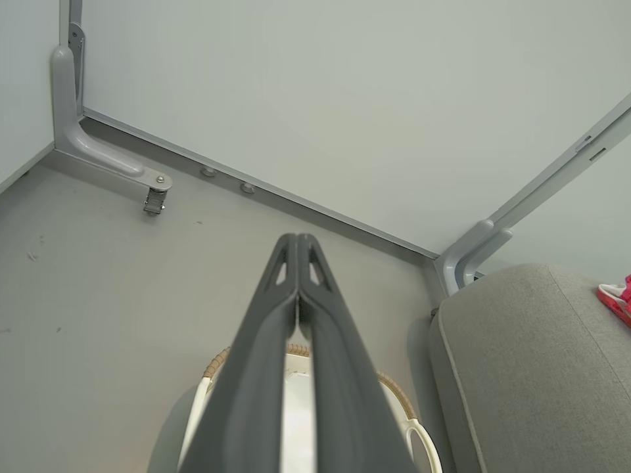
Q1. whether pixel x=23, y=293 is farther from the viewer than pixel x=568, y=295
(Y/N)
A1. N

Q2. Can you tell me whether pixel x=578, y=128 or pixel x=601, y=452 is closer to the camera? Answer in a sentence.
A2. Pixel x=601, y=452 is nearer.

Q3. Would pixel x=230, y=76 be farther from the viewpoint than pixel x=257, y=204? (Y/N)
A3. N

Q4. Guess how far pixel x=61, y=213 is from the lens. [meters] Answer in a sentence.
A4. I'd estimate 0.570 metres.

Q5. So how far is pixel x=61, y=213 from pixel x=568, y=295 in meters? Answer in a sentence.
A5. I get 0.911 metres.

